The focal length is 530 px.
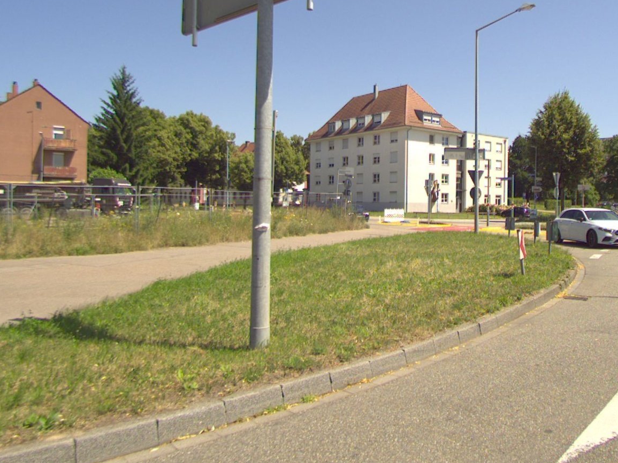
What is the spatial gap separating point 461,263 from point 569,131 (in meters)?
39.4

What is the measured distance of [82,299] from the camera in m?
8.98

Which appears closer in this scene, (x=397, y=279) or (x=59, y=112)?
(x=397, y=279)

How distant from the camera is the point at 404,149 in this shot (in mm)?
72053

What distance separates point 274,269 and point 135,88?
67.7 metres

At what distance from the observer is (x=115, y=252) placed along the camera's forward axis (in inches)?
618

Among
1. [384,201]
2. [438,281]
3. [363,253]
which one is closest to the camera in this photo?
[438,281]

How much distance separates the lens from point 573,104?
4534 centimetres

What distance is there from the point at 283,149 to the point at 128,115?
67.7 ft

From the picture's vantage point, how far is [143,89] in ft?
237

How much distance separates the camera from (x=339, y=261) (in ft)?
43.9

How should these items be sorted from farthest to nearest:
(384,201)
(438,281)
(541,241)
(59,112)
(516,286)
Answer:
(384,201) > (59,112) > (541,241) > (438,281) > (516,286)

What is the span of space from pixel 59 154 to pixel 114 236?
47672mm

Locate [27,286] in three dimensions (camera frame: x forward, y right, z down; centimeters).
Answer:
(1019, -505, 94)

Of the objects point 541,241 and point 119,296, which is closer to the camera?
point 119,296

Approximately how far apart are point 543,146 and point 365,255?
4030 centimetres

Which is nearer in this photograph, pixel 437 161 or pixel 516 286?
pixel 516 286

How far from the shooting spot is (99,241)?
1571 centimetres

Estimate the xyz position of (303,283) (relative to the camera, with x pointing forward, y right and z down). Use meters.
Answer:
(10.30, -0.08, 0.95)

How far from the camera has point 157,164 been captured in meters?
73.6

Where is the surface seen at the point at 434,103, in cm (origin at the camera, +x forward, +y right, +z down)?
(7516, 1838, -1784)

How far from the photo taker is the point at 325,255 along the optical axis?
13980mm

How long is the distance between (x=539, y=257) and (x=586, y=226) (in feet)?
27.4
